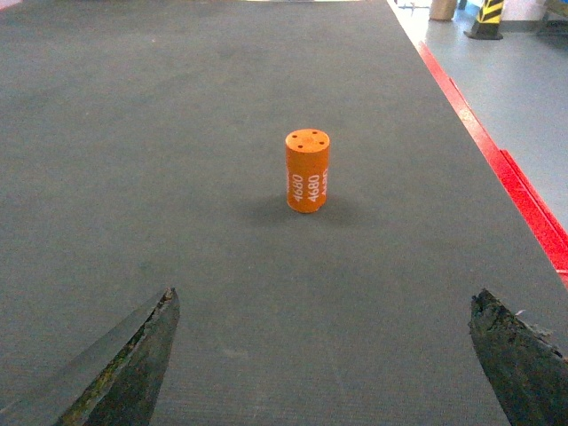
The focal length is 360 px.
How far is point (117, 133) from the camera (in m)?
0.533
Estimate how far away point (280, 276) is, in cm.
32.8
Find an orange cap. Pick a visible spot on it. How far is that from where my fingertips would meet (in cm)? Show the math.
Where the fingertips would meet: pixel (321, 301), depth ≈ 10.1 cm
Orange cap: pixel (306, 144), depth ≈ 34.9 cm
Ahead = object depth − fingertip depth = 34.9 − 10.1 = 24.8 cm
Right of the fingertips ≈ 0.8 cm
Down from the fingertips ≈ -9.8 cm
Distance = √(ahead² + right² + down²) = √(24.8² + 0.8² + (-9.8)²) = 26.7 cm
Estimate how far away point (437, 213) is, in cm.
39.1
